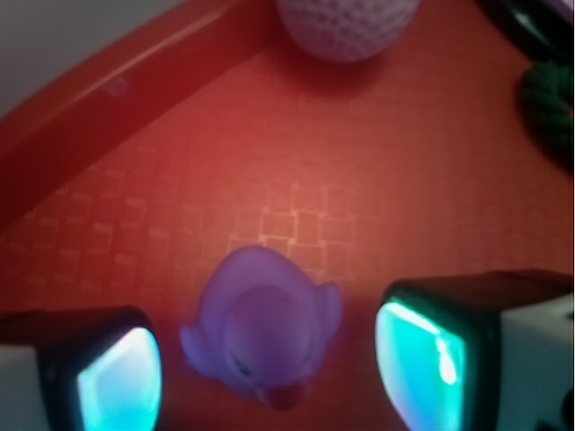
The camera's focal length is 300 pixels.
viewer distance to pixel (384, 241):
3 inches
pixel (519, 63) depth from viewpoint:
4 inches
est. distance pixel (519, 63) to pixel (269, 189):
4 inches
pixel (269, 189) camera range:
3 inches
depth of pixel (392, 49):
4 inches
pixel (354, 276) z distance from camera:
3 inches
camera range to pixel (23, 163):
3 inches
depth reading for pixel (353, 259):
3 inches
